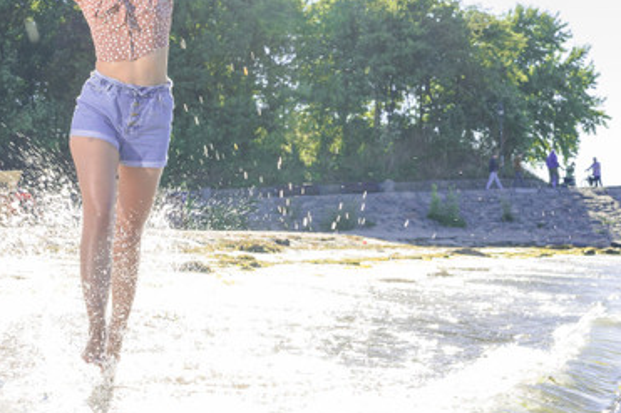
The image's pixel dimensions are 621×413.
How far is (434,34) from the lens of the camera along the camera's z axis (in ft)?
145

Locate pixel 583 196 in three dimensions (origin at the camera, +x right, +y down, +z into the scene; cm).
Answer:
(1079, -41, 3651)

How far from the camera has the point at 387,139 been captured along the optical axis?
43.4 metres

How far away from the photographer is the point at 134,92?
391 cm

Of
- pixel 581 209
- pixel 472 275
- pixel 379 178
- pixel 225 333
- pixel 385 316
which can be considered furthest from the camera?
pixel 379 178

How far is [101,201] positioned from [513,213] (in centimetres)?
3077

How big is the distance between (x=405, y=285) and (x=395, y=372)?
5798 millimetres

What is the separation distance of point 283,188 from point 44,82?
12133mm

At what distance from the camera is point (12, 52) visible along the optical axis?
3651 cm

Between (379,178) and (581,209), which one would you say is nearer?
(581,209)

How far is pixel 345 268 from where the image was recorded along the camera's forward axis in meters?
13.0

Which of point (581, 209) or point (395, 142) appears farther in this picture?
point (395, 142)

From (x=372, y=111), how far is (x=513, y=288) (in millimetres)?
35280

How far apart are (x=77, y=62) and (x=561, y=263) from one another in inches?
1016

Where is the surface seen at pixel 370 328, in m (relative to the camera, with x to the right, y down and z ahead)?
(0.40, 0.81, 6.13)

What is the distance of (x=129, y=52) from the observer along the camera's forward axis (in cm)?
392

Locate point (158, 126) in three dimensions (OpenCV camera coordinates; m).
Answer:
(-0.66, -0.35, 3.99)

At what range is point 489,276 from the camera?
41.9 feet

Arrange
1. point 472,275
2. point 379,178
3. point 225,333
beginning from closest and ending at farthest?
point 225,333 → point 472,275 → point 379,178

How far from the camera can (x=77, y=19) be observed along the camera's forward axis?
127ft

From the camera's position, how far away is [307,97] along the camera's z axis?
42.2m

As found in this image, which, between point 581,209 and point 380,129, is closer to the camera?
point 581,209

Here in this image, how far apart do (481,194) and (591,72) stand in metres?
23.6
